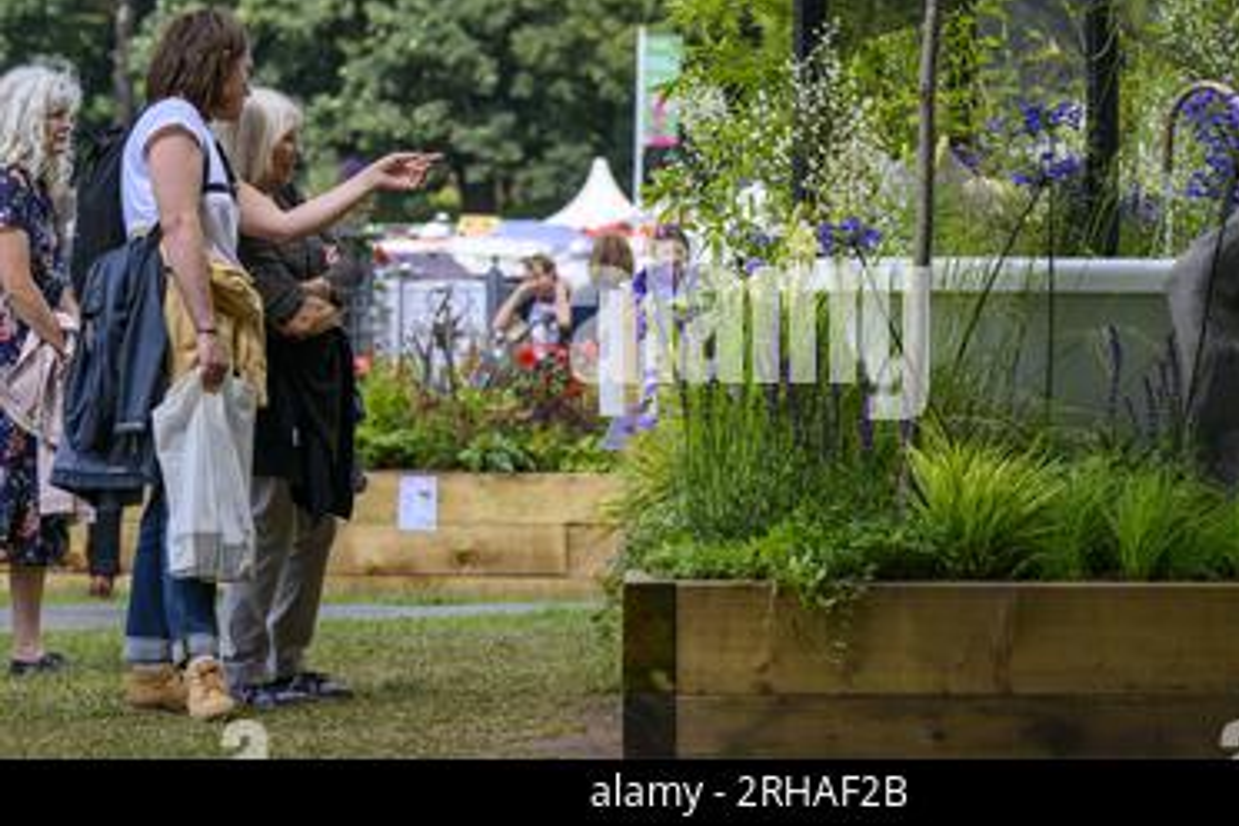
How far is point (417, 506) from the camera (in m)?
22.615
